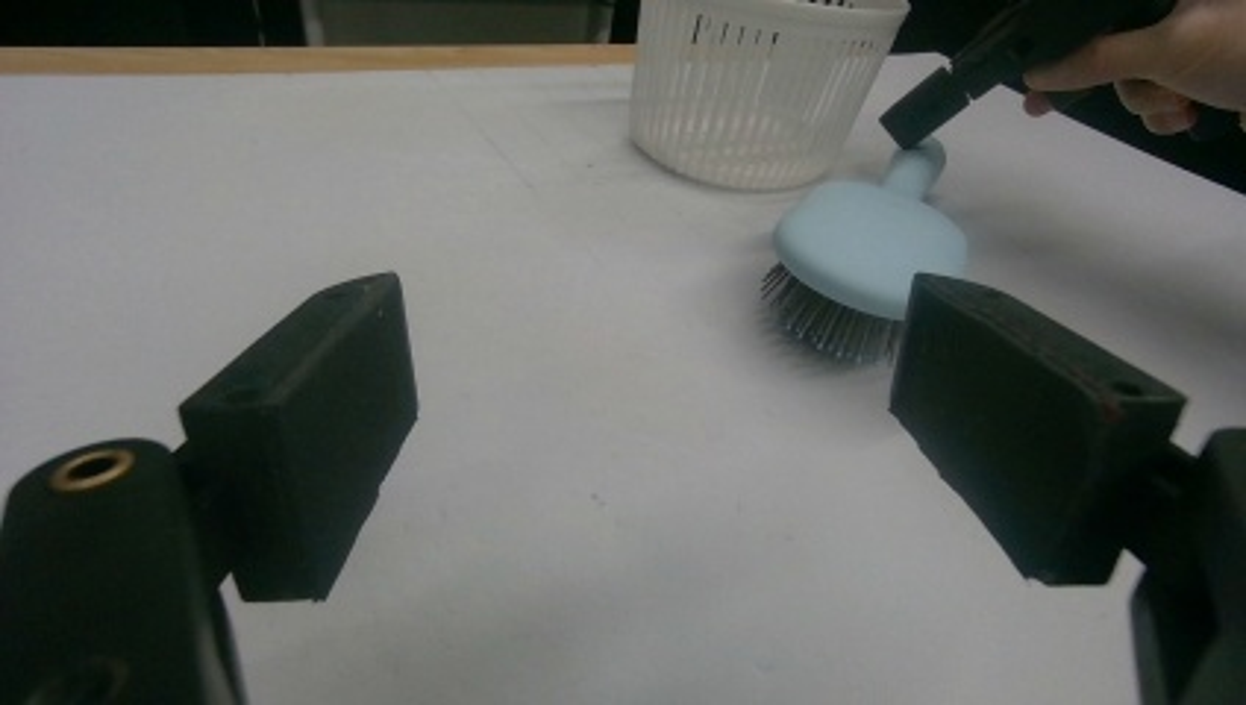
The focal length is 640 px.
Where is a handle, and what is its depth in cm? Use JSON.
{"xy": [915, 168], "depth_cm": 34.0}
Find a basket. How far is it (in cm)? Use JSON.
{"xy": [753, 66], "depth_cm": 29.3}
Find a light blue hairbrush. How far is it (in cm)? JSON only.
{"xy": [862, 236], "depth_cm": 23.7}
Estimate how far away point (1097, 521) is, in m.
0.070
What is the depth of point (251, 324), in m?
0.206
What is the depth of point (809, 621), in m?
0.165
